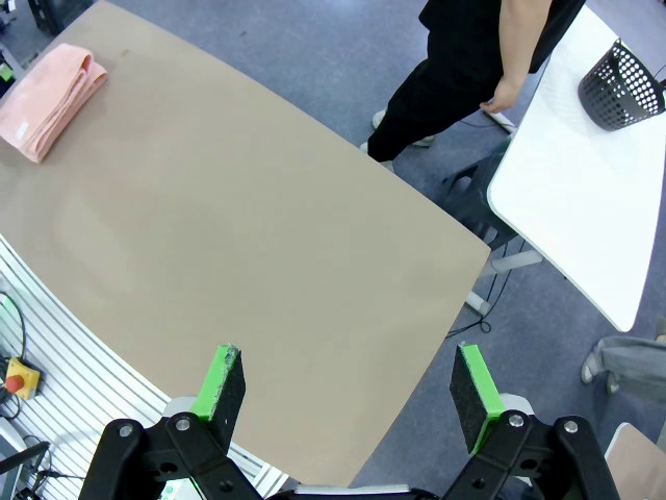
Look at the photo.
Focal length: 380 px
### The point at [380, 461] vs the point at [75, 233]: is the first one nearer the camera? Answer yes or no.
no

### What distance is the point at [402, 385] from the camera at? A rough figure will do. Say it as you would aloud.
sixty-seven centimetres

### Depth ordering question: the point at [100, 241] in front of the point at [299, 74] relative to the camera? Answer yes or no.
yes

